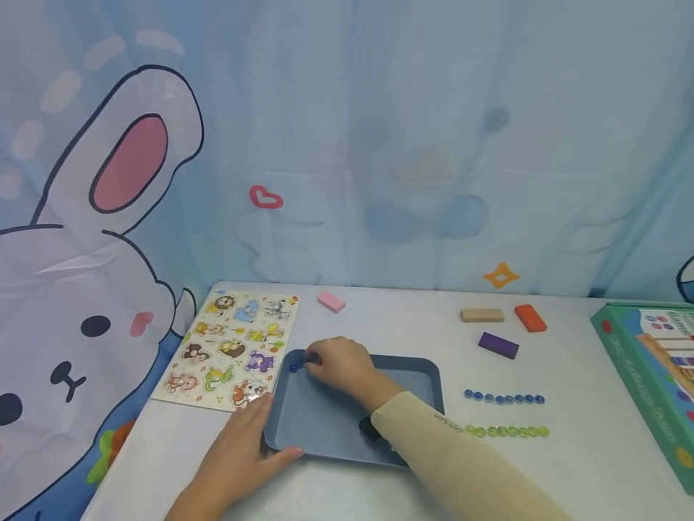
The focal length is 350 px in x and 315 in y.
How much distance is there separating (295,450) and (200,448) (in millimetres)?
167

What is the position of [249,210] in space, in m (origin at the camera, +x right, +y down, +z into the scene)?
(-0.198, -0.113, 0.680)

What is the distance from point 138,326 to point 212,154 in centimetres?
35.6

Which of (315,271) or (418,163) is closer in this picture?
(418,163)

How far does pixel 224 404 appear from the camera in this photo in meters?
0.591

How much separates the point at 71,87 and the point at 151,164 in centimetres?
15.0

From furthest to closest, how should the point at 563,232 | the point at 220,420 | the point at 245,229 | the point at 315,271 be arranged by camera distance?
the point at 315,271 > the point at 245,229 > the point at 563,232 > the point at 220,420

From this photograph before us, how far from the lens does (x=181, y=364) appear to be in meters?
0.657

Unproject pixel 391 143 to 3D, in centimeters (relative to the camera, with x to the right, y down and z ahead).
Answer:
(6.8, -20.5, 55.3)

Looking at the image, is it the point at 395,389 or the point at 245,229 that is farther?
the point at 245,229

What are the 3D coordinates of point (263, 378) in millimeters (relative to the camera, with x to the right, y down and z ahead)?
(-157, 243, 631)

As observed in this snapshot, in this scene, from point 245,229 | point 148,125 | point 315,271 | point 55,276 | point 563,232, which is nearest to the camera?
point 55,276

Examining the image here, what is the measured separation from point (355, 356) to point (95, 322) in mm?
409

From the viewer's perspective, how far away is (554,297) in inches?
29.78

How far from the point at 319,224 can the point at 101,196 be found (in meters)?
0.376

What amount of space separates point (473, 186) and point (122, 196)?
0.547 metres

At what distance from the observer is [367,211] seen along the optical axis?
0.655 metres

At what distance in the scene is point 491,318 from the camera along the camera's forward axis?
707 millimetres

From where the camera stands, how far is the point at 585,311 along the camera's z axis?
724 millimetres

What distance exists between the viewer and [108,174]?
0.448 meters

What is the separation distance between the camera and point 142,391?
598 millimetres

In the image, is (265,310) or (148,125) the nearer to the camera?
(148,125)

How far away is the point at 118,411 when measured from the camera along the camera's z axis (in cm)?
55.4
